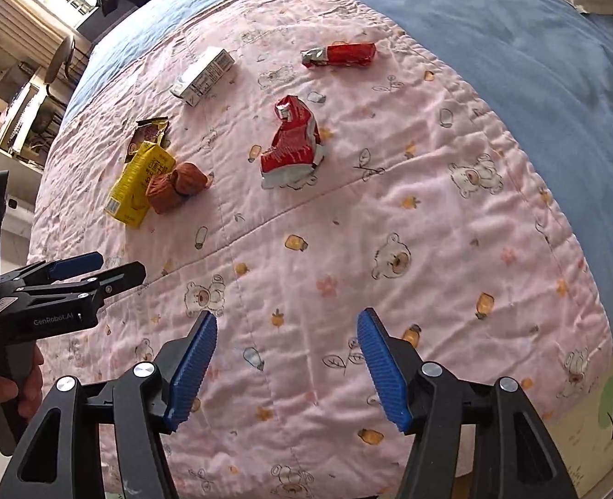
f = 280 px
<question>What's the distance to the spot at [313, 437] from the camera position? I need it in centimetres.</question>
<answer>22.6 centimetres</answer>
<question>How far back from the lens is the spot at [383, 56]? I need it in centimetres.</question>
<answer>30.9 centimetres</answer>
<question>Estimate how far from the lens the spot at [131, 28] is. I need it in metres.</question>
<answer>0.779 metres</answer>
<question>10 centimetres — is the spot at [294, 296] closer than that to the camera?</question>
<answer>No</answer>
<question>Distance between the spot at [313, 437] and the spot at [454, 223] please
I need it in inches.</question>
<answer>9.4 inches</answer>
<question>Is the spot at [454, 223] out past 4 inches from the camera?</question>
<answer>Yes</answer>
